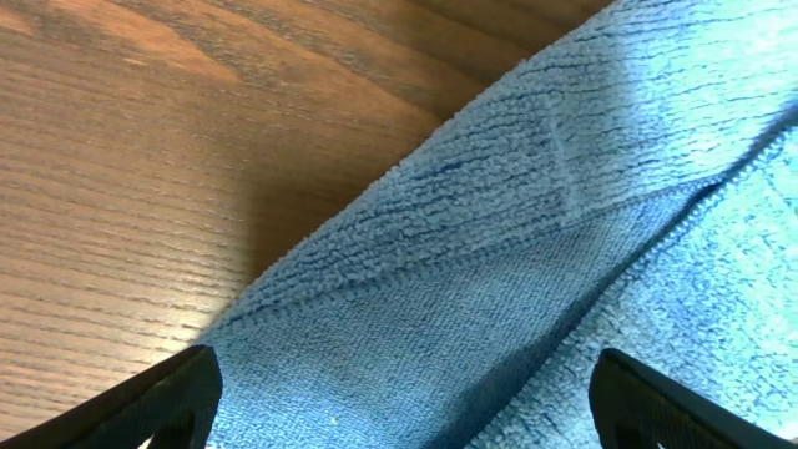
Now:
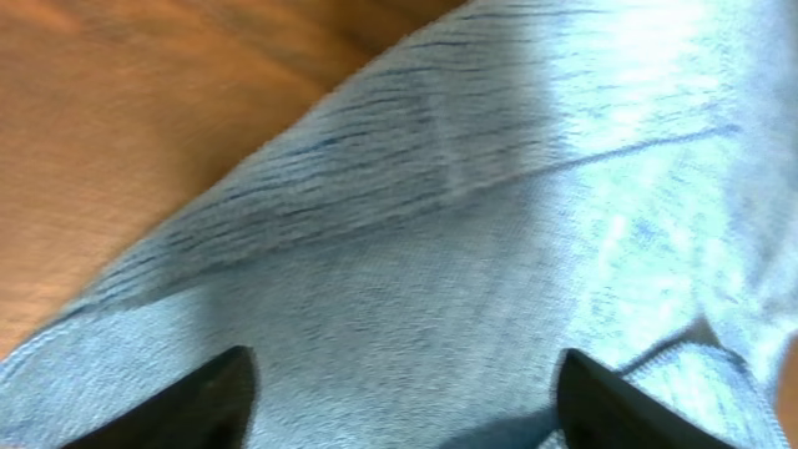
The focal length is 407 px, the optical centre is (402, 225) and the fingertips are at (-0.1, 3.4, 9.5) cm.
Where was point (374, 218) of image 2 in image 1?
[494, 240]
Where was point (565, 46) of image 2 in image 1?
[687, 60]
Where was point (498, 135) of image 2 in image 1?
[615, 155]
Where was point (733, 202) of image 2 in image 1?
out of view
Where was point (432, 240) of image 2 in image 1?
[544, 261]
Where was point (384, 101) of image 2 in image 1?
[502, 126]
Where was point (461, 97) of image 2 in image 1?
[579, 119]
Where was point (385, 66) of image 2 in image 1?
[502, 92]
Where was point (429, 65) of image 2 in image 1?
[545, 88]
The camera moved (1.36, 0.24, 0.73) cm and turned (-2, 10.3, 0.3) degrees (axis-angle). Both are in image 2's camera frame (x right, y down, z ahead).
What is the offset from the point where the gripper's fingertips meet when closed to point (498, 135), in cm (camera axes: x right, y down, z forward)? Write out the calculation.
Match in image 1: (615, 155)
Lens distortion: small
With the camera's turn undone = (615, 155) rotated by (2, -10.3, -0.3) degrees = (530, 145)
Parallax in x = 530 - 498 = 32 px
Pixels from centre = 530 - 402 = 128 px
Depth = (focal length × move right - pixels from centre × move ahead) / parallax = (407 × 1.36 - 128 × 0.73) / 32 = (553.52 - 93.44) / 32 = 460.08 / 32 = 14.4 cm
Right of the camera = (x - centre x) × depth / focal length = (498 - 402) × 14.4 / 407 = 3.4 cm
Down from the camera = (y - centre y) × depth / focal length = (135 - 225) × 14.4 / 407 = -3.2 cm
Offset = (right, down, depth) - fingertips = (3.4, -3.2, 14.4) - (-0.1, 3.4, 9.5) = (3.5, -6.6, 4.9) cm
If I closed now, would that point be between the fingertips? no
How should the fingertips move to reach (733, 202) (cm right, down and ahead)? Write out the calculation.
Match in image 1: out of view, so can't triangulate
Estimated depth ≈ 19.8 cm
Right of the camera ≈ 16.4 cm
Down from the camera ≈ -1.1 cm
Offset = (right, down, depth) - fingertips = (16.4, -1.1, 19.8) - (-0.1, 3.4, 9.5) = (16.5, -4.5, 10.3) cm
If I closed now, would that point be between the fingertips? no
